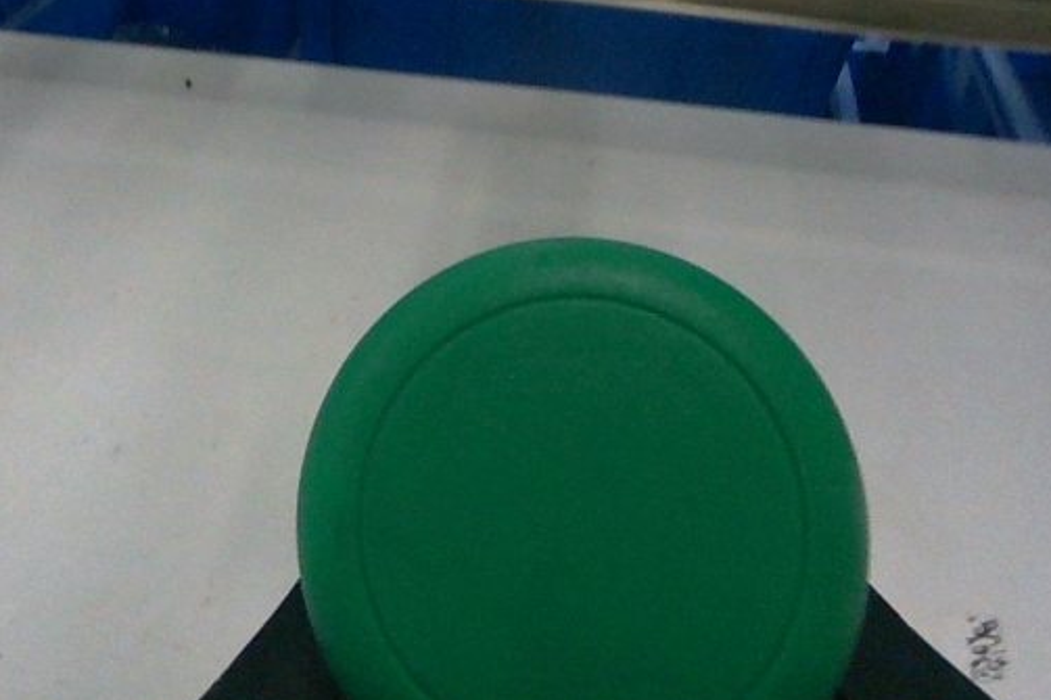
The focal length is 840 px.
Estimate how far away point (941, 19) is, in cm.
31.3
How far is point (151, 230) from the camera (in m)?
0.36
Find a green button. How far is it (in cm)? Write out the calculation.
Pixel: (586, 490)
Edges: (301, 482), (861, 482)
Size in the image = 861 - 301 = 560 px
True size ≈ 4.4 cm
Depth = focal length × true size / size in the image = 840 × 4.4 / 560 = 6.6 cm
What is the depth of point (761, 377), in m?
0.07
